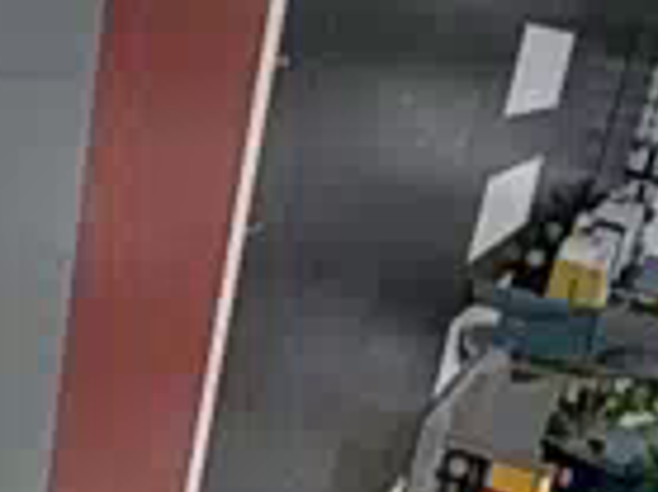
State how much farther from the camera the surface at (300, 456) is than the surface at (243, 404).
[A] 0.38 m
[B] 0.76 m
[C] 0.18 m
B
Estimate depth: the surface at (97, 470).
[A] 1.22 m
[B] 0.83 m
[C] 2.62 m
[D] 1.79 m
C
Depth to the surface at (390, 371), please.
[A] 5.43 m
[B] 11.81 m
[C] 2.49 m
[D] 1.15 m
A
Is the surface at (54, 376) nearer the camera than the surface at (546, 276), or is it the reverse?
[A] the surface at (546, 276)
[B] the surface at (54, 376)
B
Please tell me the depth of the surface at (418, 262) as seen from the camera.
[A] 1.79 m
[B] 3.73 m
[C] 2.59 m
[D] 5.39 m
D
